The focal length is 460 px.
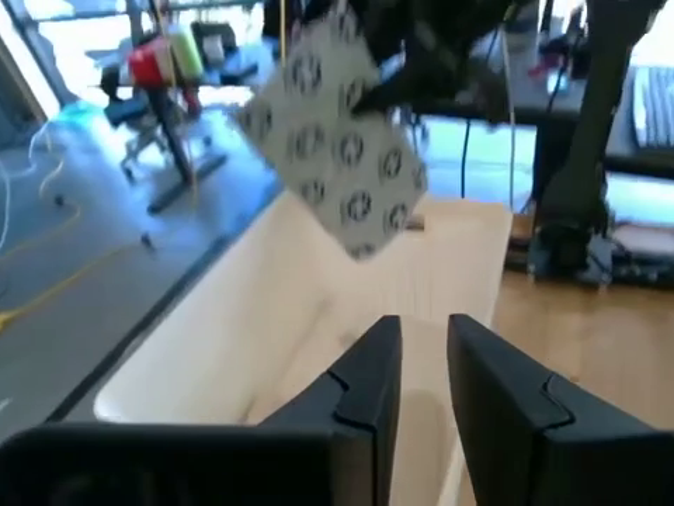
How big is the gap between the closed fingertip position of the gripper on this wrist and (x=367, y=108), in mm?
270

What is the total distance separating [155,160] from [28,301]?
1504mm

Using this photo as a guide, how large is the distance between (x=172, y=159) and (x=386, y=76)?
3.45 meters

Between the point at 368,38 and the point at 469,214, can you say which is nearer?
the point at 368,38

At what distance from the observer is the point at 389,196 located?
1.219 ft

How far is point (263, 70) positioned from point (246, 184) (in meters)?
0.97

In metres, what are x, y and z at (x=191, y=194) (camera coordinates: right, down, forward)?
(-0.937, -0.378, 3.030)

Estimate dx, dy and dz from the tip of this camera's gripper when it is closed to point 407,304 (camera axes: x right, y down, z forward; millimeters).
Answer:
(82, 52, 524)

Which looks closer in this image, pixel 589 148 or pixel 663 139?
pixel 589 148

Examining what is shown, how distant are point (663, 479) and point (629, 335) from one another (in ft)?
2.24

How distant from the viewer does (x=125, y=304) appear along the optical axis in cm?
223.1

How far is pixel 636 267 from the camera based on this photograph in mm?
662

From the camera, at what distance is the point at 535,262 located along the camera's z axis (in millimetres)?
715

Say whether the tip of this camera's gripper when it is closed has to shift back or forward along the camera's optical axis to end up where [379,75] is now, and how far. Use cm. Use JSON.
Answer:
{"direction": "forward", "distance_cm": 23.9}

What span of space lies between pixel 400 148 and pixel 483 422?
313 millimetres

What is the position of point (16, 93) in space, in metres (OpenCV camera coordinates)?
(-2.758, -1.375, 4.118)

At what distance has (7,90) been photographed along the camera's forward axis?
4.06 meters

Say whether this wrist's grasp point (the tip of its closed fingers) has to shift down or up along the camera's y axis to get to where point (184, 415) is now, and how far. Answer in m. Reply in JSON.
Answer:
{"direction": "down", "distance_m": 0.148}

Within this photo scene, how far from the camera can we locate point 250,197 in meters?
2.89

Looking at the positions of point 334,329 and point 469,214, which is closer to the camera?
point 469,214

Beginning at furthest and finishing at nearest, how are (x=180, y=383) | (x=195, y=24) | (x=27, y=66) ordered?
(x=27, y=66) → (x=195, y=24) → (x=180, y=383)

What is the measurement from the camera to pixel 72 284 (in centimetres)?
242.3

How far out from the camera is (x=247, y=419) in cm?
55.8

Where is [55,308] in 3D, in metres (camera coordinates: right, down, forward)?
(-1.354, 0.268, 2.283)

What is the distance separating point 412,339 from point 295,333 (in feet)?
0.54

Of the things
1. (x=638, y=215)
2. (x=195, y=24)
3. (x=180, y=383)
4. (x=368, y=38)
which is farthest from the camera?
(x=195, y=24)

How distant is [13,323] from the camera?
2.23 meters
